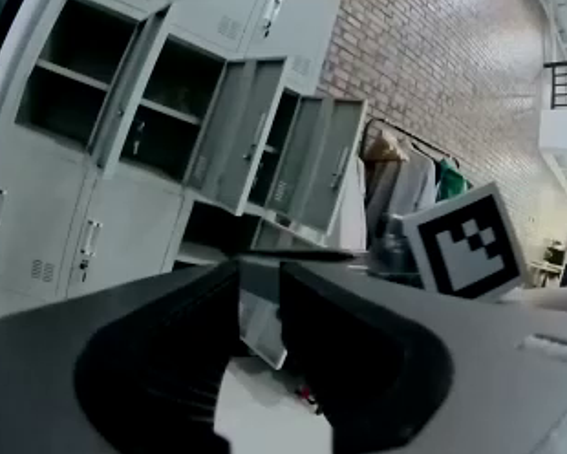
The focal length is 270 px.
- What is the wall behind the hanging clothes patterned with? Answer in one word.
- Bricks
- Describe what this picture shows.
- A gripper with black fingers is seen up close in a room with grey metal lockers, some with open doors, a rack of clothes and a white cube with a black and white marker.
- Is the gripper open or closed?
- Slightly open
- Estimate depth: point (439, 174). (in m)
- Maybe 1.49 metres.
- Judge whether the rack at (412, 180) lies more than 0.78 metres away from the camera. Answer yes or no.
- yes
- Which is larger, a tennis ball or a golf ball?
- A tennis ball is larger than a golf ball.
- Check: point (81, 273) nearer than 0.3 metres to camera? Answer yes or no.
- no
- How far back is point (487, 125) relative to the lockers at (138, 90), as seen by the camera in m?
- About 2.06 metres.
